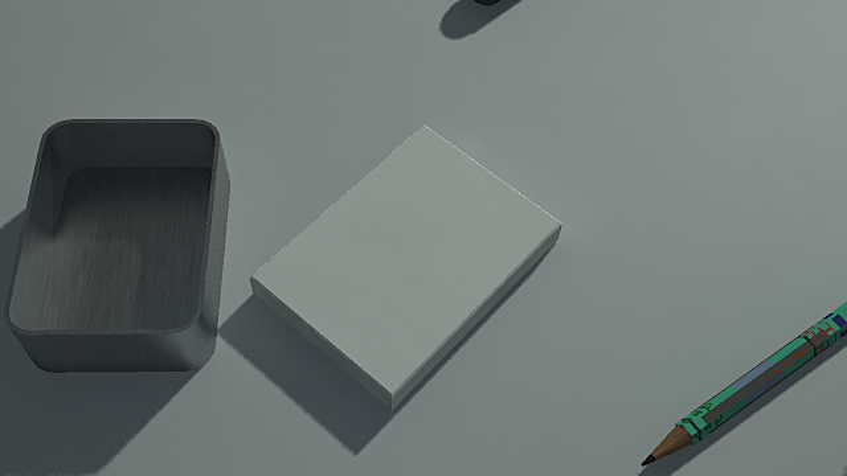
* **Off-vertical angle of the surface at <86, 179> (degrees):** 90
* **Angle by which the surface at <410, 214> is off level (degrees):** 0
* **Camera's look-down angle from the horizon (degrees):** 58
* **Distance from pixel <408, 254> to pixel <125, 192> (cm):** 11.3
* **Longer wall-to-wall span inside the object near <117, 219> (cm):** 8.4
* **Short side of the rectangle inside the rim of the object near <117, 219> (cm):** 6.1
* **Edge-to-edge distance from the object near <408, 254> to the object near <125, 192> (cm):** 1.2
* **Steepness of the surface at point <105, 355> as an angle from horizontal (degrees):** 90
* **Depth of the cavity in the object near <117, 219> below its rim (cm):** 2.7
